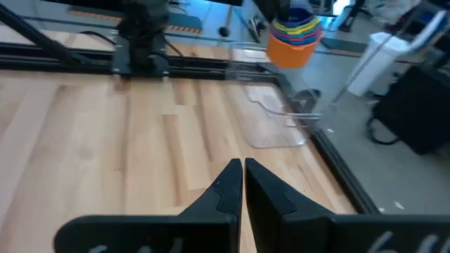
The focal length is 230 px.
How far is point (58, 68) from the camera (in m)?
0.485
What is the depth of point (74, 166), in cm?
35.3
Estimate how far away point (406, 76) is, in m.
2.027
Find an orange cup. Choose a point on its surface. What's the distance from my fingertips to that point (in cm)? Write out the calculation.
Where the fingertips would meet: pixel (245, 166), depth ≈ 10.9 cm
Orange cup: pixel (290, 56), depth ≈ 36.7 cm
Ahead = object depth − fingertip depth = 36.7 − 10.9 = 25.8 cm
Right of the fingertips ≈ 9.6 cm
Down from the fingertips ≈ -13.4 cm
Straight-line distance = √(ahead² + right² + down²) = √(25.8² + 9.6² + (-13.4)²) = 30.6 cm
